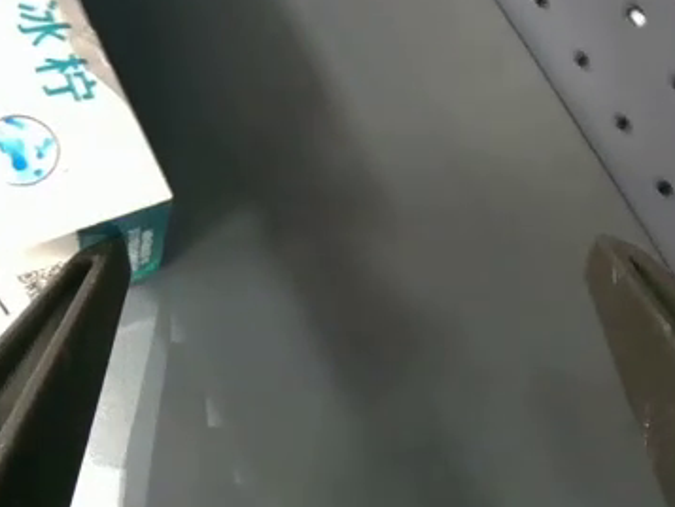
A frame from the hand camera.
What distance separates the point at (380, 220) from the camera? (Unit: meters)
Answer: 0.196 meters
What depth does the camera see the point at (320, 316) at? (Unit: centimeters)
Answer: 18.3 centimeters
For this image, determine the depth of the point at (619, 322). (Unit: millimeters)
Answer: 114 millimeters
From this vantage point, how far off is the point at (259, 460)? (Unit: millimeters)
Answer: 167 millimeters
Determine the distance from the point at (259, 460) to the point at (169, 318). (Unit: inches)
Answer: 1.8 inches
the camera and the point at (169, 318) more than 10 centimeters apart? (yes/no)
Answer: Yes
